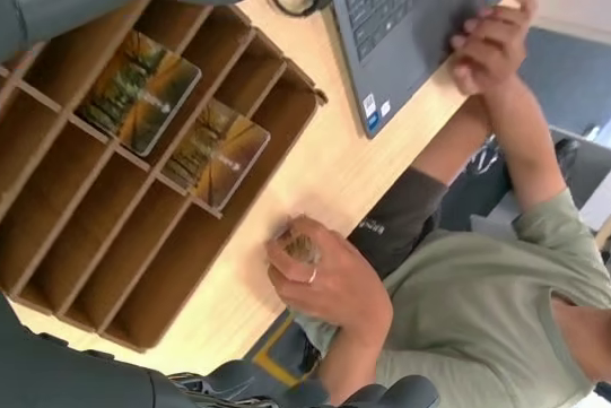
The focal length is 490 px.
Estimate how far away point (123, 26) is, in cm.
24.4
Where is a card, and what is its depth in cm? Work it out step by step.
Position in the image: (224, 142)
Edges: (190, 191), (242, 116)
Size in pixels = sqrt((242 - 190)^2 + (191 - 116)^2) = 91 px
Actual size ≈ 5.3 cm
Depth = focal length * actual size / size in pixels = 490 * 5.3 / 91 = 28.5 cm
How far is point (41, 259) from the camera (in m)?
0.26
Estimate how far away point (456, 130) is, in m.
0.85
